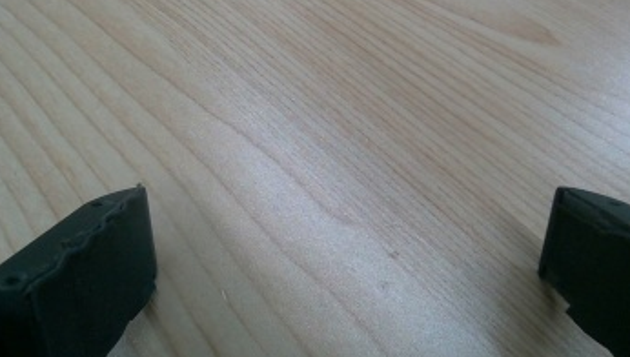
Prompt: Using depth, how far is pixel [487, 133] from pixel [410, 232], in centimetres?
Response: Pixel [487, 133] and pixel [410, 232] sit about 3.9 cm from each other.

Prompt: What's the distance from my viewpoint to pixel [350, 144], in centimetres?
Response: The distance between the camera and pixel [350, 144] comes out to 11.1 cm.

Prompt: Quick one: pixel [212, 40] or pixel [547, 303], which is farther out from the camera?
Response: Of pixel [547, 303] and pixel [212, 40], the more remote from the camera is pixel [212, 40].

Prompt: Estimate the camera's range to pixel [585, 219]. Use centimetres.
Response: From the lens, pixel [585, 219] is about 7.2 cm away.

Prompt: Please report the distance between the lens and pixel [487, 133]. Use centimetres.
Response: From where the picture was taken, pixel [487, 133] is about 11.3 cm away.

